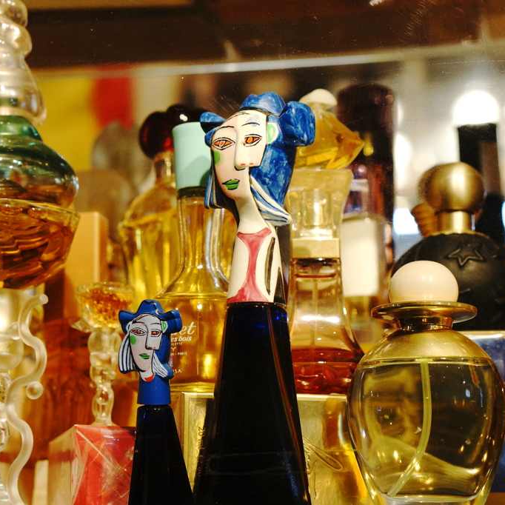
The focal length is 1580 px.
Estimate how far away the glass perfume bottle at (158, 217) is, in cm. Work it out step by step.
Endpoints: (168, 108), (136, 306)
True size ≈ 8.7 cm
Size in the image = √((168 - 136)² + (306 - 108)²) = 201 px
Depth = focal length · true size / size in the image = 1580 · 8.7 / 201 = 68.4 cm
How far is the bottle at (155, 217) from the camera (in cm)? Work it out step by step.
Endpoints: (169, 106), (138, 304)
True size ≈ 8.7 cm
Size in the image = √((169 - 138)² + (304 - 106)²) = 200 px
Depth = focal length · true size / size in the image = 1580 · 8.7 / 200 = 68.7 cm
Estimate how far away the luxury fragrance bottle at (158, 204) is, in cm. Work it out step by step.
Endpoints: (169, 107), (138, 304)
True size ≈ 8.7 cm
Size in the image = √((169 - 138)² + (304 - 107)²) = 199 px
Depth = focal length · true size / size in the image = 1580 · 8.7 / 199 = 69.1 cm
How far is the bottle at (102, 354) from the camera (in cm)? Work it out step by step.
Endpoints: (115, 282), (92, 423)
True size ≈ 5.6 cm
Size in the image = √((115 - 92)² + (423 - 282)²) = 143 px
Depth = focal length · true size / size in the image = 1580 · 5.6 / 143 = 61.9 cm
